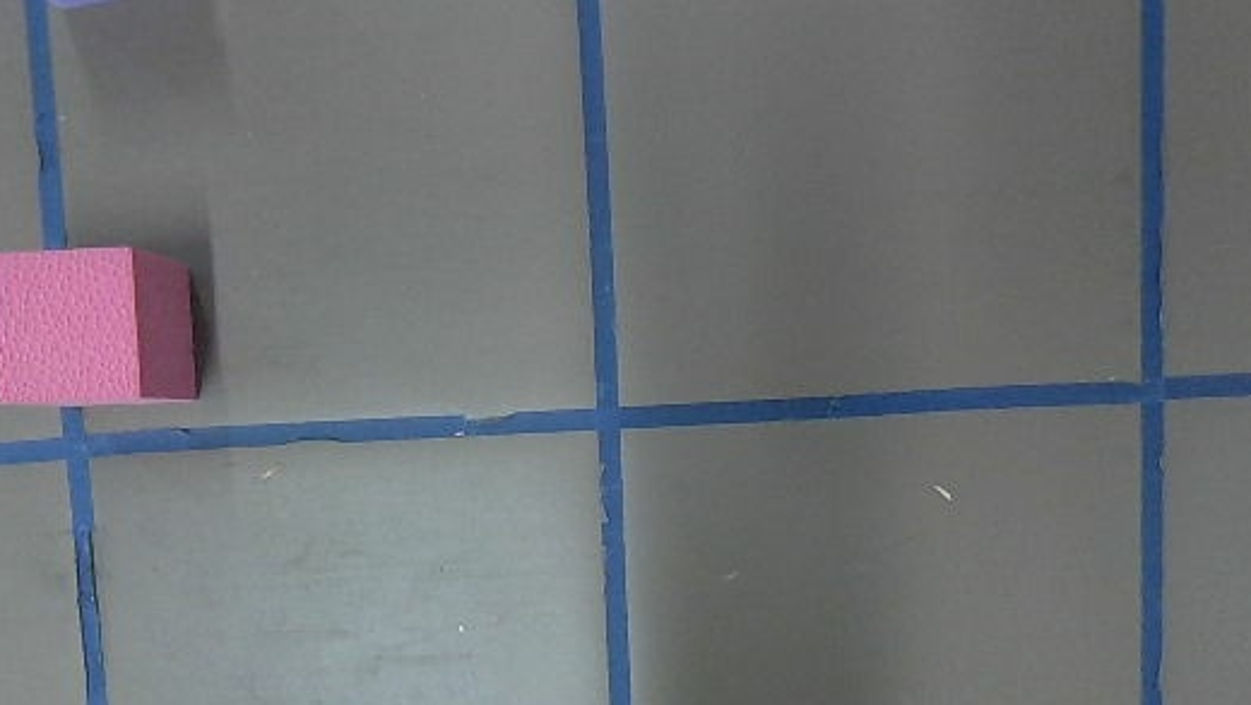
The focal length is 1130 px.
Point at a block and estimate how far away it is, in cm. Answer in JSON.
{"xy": [90, 328], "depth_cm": 43.7}
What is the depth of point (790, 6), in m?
0.479
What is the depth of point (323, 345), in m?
0.495
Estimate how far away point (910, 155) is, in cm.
48.4
